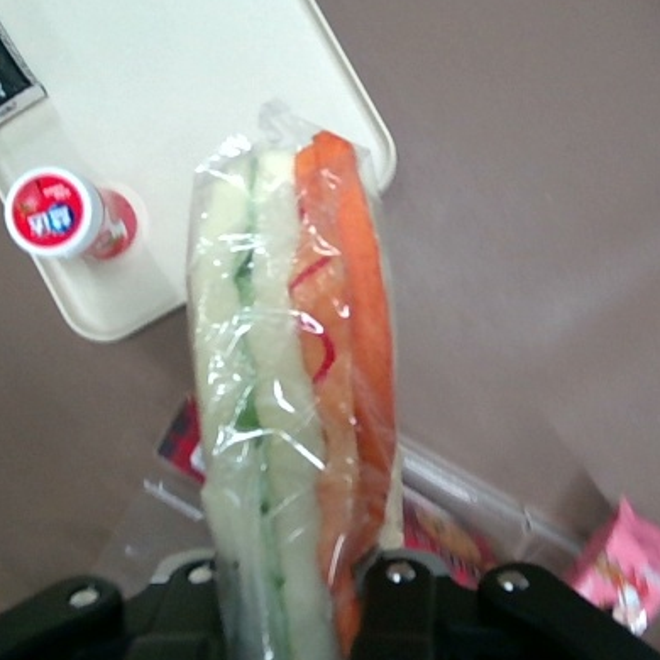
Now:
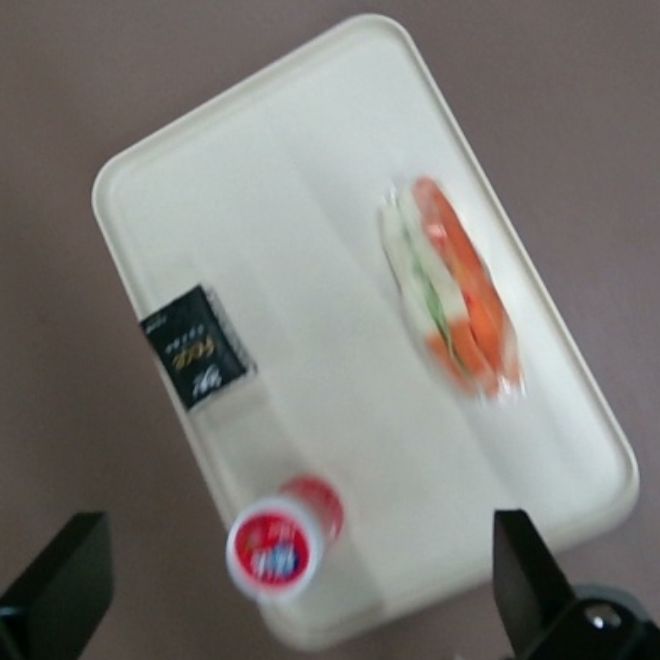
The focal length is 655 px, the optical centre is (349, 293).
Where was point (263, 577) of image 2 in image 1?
[38, 235]
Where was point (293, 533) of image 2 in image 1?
[67, 194]
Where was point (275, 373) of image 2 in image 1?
[64, 95]
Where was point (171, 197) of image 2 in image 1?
out of view
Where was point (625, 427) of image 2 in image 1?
[387, 122]
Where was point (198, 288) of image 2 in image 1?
out of view
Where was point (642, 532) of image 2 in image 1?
[404, 213]
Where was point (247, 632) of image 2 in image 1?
[49, 343]
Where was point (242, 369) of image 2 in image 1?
[27, 83]
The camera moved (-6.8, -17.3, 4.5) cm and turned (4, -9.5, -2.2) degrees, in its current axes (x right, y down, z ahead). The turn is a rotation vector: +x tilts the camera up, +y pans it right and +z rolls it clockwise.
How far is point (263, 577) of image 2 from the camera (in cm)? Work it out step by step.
Same point in image 1: (38, 235)
Lens distortion: small
With the camera's turn undone = (38, 235) rotated by (-4, 9.5, 2.2) degrees = (165, 274)
Shift in y = 274 - 577 = -303 px
Pixels from centre = 274 - 293 = -19 px
Depth = (focal length * move down - pixels from centre * move ahead) / shift = (655 * (-17.3) - (-19) * 4.5) / (-303) = (-11331.5 - (-85.5)) / (-303) = -11246 / (-303) = 37.1 cm
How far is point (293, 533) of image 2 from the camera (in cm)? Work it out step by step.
Same point in image 1: (67, 194)
Lens distortion: small
With the camera's turn undone = (67, 194) rotated by (-4, 9.5, 2.2) degrees = (193, 236)
Shift in y = 236 - 533 = -297 px
Pixels from centre = 236 - 293 = -57 px
Depth = (focal length * move down - pixels from centre * move ahead) / shift = (655 * (-17.3) - (-57) * 4.5) / (-297) = (-11331.5 - (-256.5)) / (-297) = -11075 / (-297) = 37.3 cm
